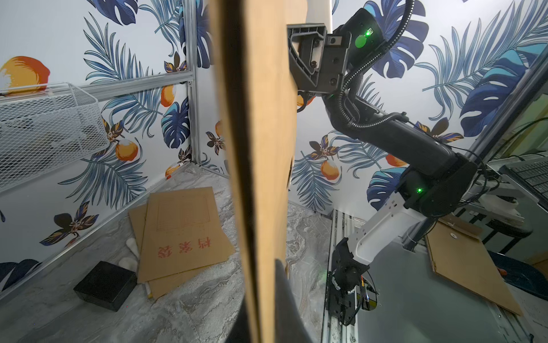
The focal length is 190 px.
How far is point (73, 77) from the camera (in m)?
0.467
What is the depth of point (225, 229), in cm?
68.7
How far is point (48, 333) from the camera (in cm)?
40.5
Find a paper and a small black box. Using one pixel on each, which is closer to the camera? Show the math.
Paper: at (185, 239), depth ≈ 62.0 cm
Small black box: at (107, 285), depth ≈ 45.8 cm
Comparison: 45.8 < 62.0
Answer: small black box
